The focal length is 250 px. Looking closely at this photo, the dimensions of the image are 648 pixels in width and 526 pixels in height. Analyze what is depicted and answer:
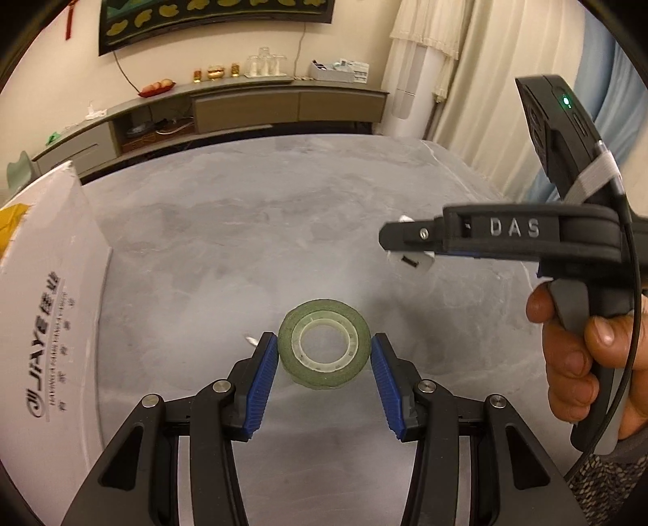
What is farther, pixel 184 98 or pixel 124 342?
pixel 184 98

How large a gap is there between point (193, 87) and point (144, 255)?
52.88 inches

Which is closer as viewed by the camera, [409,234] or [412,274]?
[409,234]

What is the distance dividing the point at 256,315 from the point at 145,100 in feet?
4.754

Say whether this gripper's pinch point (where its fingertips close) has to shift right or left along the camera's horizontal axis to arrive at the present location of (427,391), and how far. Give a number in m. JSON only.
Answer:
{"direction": "right", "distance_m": 0.035}

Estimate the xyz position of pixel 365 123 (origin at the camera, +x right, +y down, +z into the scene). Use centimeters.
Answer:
(29.3, -104.7, 148.8)

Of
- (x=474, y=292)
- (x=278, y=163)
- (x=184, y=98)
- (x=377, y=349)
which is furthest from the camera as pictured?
(x=184, y=98)

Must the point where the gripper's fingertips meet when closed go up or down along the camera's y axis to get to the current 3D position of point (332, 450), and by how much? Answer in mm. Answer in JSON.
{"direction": "down", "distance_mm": 82}

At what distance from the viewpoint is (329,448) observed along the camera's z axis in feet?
0.444

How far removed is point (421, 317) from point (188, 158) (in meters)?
0.417

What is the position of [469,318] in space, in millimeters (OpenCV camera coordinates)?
(144, 43, 213)

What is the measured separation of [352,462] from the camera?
130mm

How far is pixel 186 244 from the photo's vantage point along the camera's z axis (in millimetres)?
228

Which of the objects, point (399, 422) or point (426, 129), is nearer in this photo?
point (399, 422)

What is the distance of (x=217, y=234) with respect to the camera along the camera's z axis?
0.241 m

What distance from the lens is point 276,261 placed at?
0.228m

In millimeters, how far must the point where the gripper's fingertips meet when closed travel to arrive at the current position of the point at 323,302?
21

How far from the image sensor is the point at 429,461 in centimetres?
4.4

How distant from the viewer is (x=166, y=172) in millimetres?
314

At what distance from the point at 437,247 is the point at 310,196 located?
21.0 cm

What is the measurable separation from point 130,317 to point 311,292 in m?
0.167

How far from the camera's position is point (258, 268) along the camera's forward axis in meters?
0.221

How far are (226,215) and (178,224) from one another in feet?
0.191

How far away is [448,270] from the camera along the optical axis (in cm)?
24.9

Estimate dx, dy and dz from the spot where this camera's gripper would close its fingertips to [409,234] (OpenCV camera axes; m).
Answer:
(0.049, -0.057, 0.005)

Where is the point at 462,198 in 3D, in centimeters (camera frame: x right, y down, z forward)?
(23.7, -13.0, 36.4)

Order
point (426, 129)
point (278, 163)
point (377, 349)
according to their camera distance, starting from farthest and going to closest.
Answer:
point (426, 129), point (278, 163), point (377, 349)
